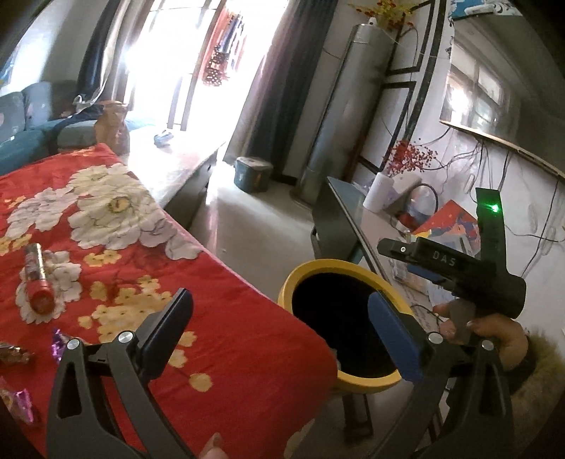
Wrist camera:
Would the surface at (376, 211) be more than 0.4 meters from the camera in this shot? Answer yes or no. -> yes
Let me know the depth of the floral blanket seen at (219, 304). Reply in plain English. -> The floral blanket seen at (219, 304) sits about 0.196 meters away.
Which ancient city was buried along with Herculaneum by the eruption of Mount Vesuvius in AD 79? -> The city of Pompeii was buried by that eruption.
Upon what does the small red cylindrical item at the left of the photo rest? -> On the floral cloth
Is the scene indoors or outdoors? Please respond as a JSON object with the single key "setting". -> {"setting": "indoors"}
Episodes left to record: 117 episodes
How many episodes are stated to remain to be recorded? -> 117 episodes
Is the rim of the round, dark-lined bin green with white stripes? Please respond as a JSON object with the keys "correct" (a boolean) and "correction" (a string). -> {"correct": false, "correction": "The rim of the bin is plain yellow."}
